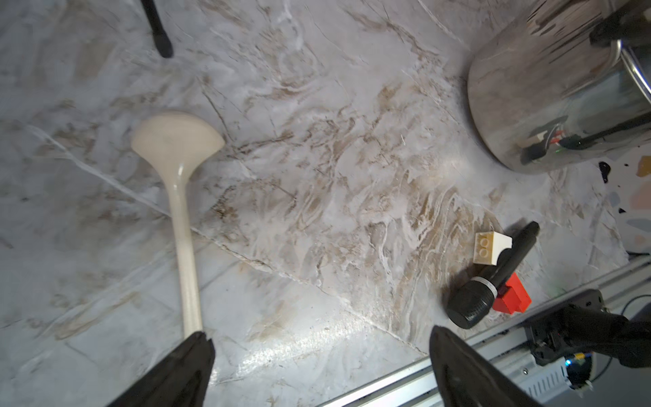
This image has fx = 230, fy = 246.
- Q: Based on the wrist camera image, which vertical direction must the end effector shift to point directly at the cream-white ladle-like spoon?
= up
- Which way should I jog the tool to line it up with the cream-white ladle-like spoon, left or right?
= left
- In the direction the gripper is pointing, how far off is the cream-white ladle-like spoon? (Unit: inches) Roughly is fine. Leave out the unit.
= 7
